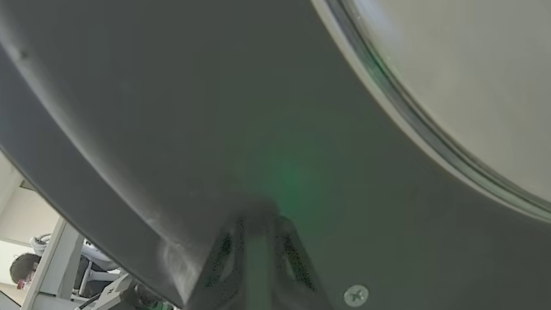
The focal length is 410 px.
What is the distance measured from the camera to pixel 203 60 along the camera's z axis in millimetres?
104

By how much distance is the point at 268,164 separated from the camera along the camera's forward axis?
0.11m

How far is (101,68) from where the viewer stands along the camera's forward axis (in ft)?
0.33

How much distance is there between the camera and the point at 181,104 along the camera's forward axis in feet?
0.34

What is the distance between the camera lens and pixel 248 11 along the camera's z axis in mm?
105

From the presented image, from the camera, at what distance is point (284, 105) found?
0.364 ft

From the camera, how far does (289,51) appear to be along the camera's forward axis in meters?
0.11

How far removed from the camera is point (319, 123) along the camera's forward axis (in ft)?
0.38
